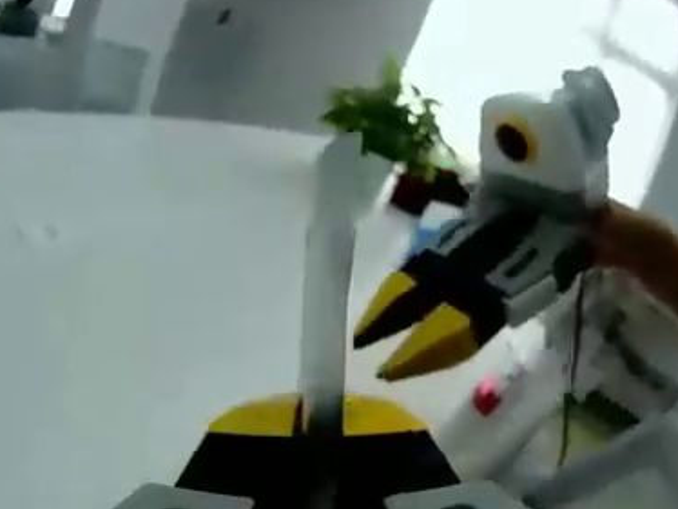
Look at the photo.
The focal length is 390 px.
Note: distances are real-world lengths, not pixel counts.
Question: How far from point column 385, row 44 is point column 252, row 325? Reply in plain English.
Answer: Roughly 2348 millimeters.

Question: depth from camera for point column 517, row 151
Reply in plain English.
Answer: Roughly 189 millimeters.

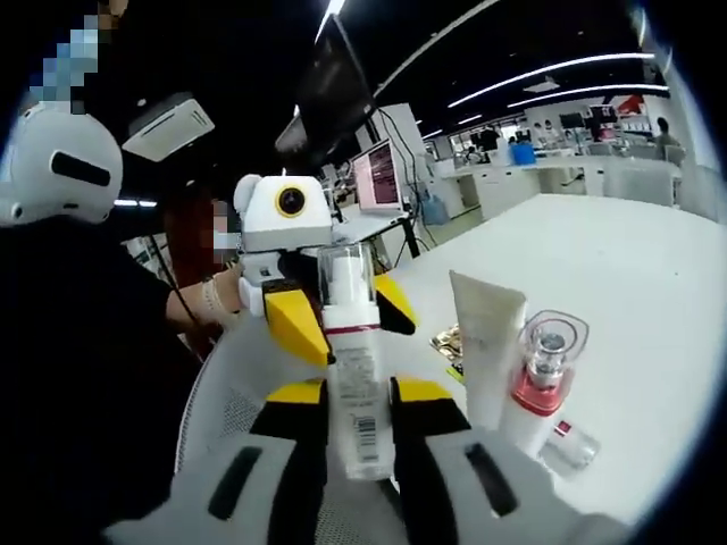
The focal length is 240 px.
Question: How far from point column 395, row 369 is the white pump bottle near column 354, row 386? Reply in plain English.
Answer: Roughly 263 millimeters.

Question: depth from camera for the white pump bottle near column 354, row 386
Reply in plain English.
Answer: Roughly 96 millimeters.

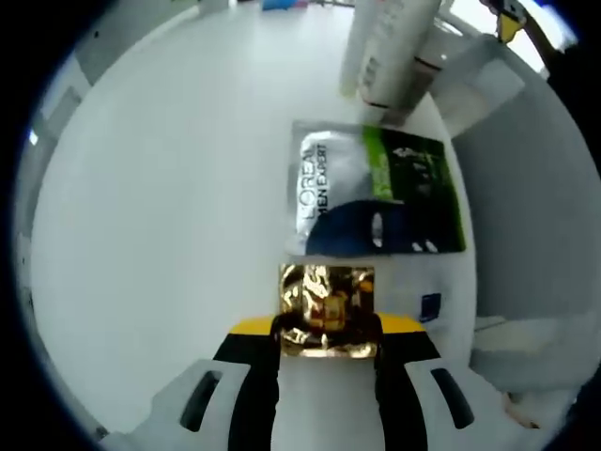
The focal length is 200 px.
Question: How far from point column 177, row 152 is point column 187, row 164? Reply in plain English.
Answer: Roughly 24 millimeters.

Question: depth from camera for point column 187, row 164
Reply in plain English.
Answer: Roughly 141 millimeters.

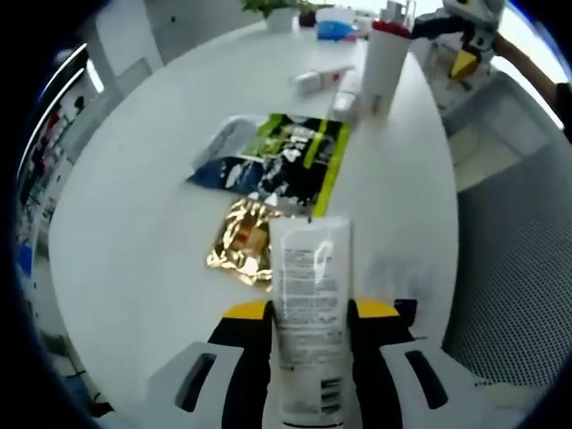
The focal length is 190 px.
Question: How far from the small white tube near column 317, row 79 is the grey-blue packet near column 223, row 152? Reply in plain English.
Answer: Roughly 168 millimeters.

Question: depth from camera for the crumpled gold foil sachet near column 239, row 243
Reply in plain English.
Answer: Roughly 144 millimeters.

